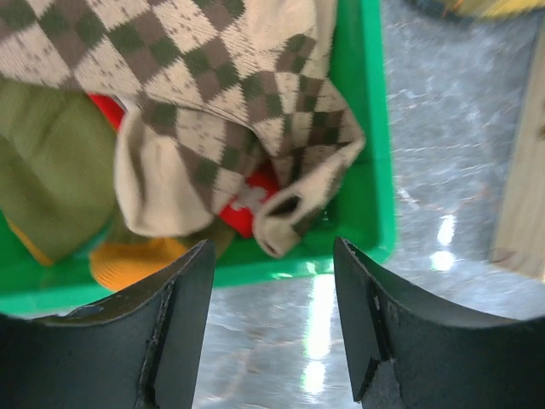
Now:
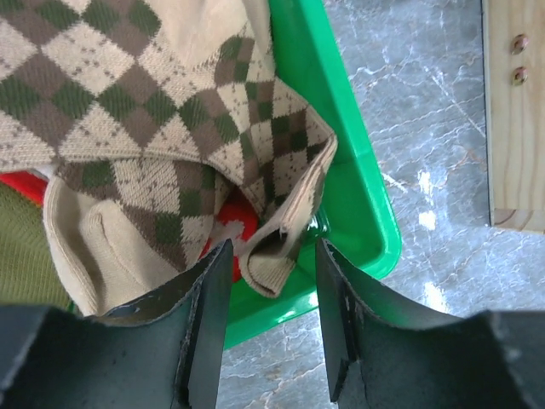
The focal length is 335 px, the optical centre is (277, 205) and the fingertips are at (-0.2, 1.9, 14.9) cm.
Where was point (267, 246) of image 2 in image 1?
[280, 212]
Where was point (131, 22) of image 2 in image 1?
[223, 4]
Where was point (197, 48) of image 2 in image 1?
[268, 37]
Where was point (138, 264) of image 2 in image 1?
[177, 193]
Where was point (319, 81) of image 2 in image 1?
[361, 89]
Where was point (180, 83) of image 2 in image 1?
[247, 61]
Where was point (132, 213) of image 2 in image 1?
[183, 152]
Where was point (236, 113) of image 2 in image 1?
[284, 97]
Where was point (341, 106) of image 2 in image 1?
[373, 114]
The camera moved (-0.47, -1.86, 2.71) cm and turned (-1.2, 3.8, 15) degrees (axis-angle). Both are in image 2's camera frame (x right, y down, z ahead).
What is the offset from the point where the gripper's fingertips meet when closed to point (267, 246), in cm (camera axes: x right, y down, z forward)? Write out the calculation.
Match in image 1: (280, 212)
Lens distortion: small
With the camera's turn undone = (280, 212) rotated by (1.2, -3.8, -15) degrees = (259, 207)
Shift in y = 207 − 246 = -39 px
Pixels from centre = 207 − 205 = 2 px
Depth = (focal length × move down − pixels from centre × move ahead) / shift = (335 × (-1.86) − 2 × 2.71) / (-39) = (-623.1 − 5.42) / (-39) = -628.52 / (-39) = 16.1 cm
Right of the camera = (x − centre x) × depth / focal length = (267 − 277) × 16.1 / 335 = -0.5 cm
Down from the camera = (y − centre y) × depth / focal length = (246 − 205) × 16.1 / 335 = 2.0 cm
From the fingertips = (right, down, depth) − fingertips = (-0.5, 2.0, 16.1) − (-0.2, 1.9, 14.9) = (-0.3, 0.1, 1.2) cm
Between the fingers? maybe
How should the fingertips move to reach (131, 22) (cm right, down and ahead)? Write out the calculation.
Match in image 1: (223, 4)
Lens distortion: small
With the camera's turn undone = (223, 4) rotated by (1.2, -3.8, -15) degrees = (146, 15)
Shift in x = 146 − 131 = 15 px
Pixels from centre = 146 − 277 = -131 px
Depth = (focal length × move right − pixels from centre × move ahead) / shift = (335 × (-0.47) − (-131) × 2.71) / 15 = (-157.45 − (-355.01)) / 15 = 197.56 / 15 = 13.2 cm
Right of the camera = (x − centre x) × depth / focal length = (131 − 277) × 13.2 / 335 = -5.8 cm
Down from the camera = (y − centre y) × depth / focal length = (22 − 205) × 13.2 / 335 = -7.2 cm
From the fingertips = (right, down, depth) − fingertips = (-5.8, -7.2, 13.2) − (-0.2, 1.9, 14.9) = (-5.6, -9.1, -1.7) cm
Between the fingers? no
